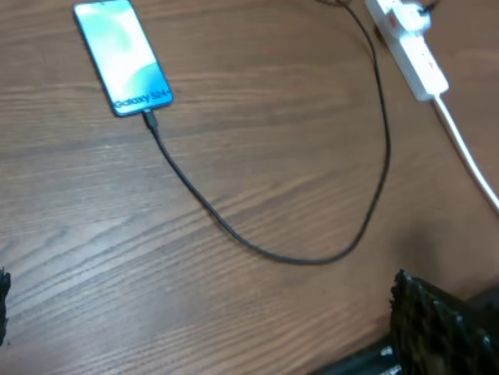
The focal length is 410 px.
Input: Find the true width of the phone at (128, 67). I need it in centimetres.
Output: 7.2 cm
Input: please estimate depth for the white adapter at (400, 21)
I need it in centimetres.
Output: 64.2 cm
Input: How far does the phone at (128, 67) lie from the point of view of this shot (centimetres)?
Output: 48.9 cm
